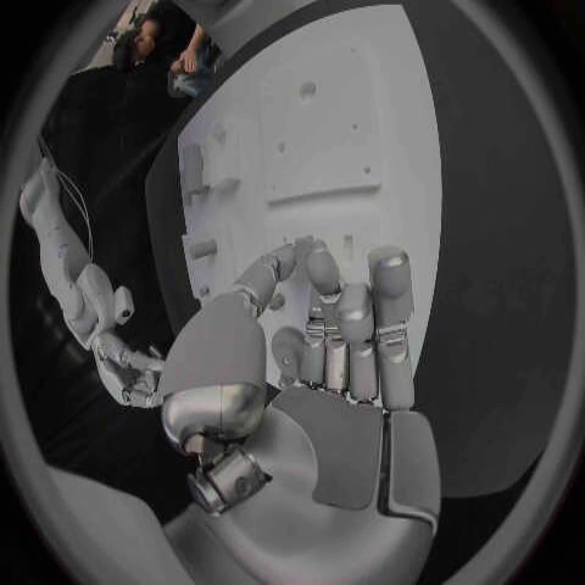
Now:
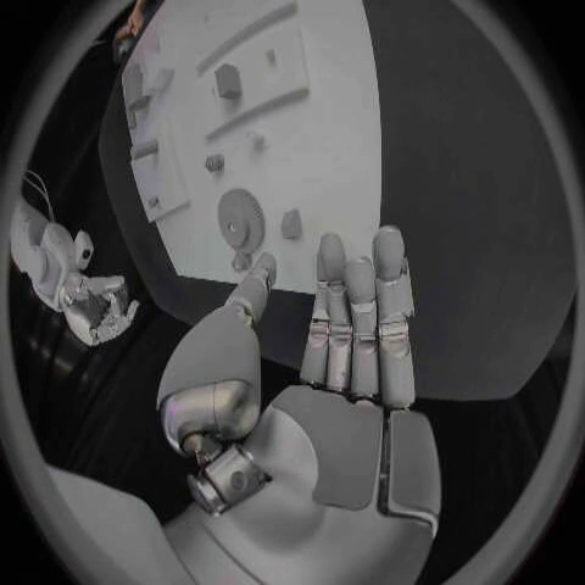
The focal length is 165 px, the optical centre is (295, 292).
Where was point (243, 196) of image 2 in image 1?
[300, 341]
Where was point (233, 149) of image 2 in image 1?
[296, 295]
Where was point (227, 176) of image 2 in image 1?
[286, 313]
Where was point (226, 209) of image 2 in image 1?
[282, 343]
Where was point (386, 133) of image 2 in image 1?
[432, 325]
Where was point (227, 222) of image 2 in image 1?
[281, 354]
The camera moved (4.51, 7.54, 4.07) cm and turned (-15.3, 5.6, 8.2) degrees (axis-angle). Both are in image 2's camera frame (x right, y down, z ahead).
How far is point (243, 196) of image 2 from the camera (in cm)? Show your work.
In image 1: (300, 341)
Lens distortion: too large to triangulate
Estimated depth ≈ 15.8 cm
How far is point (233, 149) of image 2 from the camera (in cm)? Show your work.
In image 1: (296, 295)
Lens distortion: too large to triangulate
Estimated depth ≈ 14.1 cm
